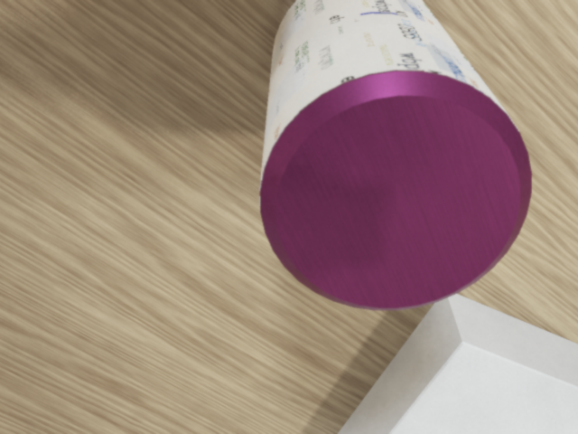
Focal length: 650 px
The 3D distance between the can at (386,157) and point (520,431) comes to 8.7 in.
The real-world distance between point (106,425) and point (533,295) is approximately 9.4 in.
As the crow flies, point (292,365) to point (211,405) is 2.1 in.
